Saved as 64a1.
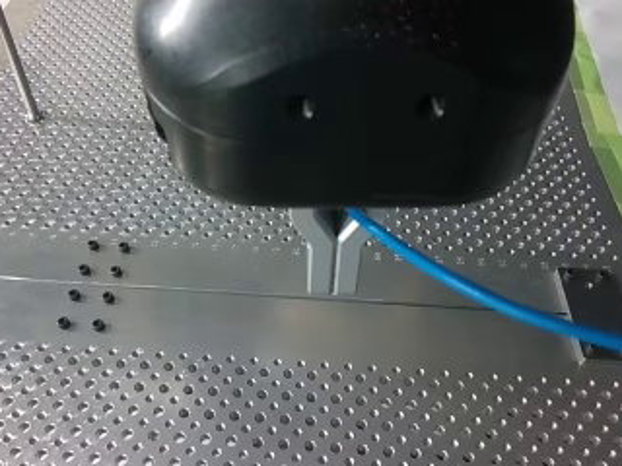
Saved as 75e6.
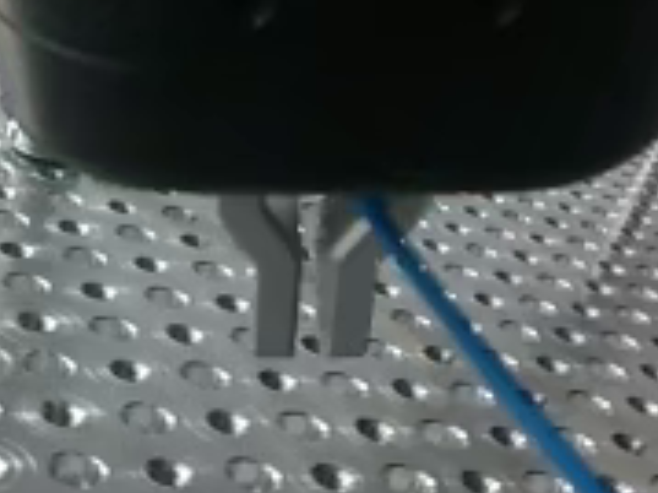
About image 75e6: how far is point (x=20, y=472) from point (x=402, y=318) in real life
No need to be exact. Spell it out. eleven centimetres
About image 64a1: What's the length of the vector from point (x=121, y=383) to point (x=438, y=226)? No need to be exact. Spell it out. thirty-four centimetres
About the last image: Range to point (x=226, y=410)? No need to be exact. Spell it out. nineteen centimetres
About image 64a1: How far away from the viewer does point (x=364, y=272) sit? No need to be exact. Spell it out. fifty-six centimetres
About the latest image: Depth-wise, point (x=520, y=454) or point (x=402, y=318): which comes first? point (x=520, y=454)
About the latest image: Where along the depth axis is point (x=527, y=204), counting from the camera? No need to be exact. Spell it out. thirty-five centimetres
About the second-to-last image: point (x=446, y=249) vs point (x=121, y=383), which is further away point (x=446, y=249)
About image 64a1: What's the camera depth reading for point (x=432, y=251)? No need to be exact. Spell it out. fifty-nine centimetres
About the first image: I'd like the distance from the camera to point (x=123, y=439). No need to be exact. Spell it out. forty-four centimetres
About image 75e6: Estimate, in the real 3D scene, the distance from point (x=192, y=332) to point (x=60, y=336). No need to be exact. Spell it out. three centimetres
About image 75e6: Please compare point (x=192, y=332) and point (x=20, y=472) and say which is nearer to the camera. point (x=20, y=472)
